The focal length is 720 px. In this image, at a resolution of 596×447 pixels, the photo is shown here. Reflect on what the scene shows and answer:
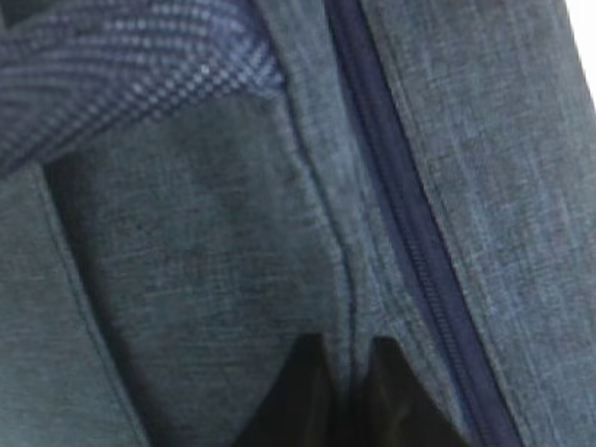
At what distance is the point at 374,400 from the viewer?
9.7cm

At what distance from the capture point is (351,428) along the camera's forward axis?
101 millimetres

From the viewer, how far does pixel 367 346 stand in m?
0.111

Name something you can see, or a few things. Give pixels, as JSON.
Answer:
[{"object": "handle", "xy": [56, 72]}]

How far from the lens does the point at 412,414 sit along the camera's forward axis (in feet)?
0.304

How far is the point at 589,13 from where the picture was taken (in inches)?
18.84

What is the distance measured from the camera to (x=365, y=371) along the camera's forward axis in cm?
10.6

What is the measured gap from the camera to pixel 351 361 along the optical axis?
108 millimetres
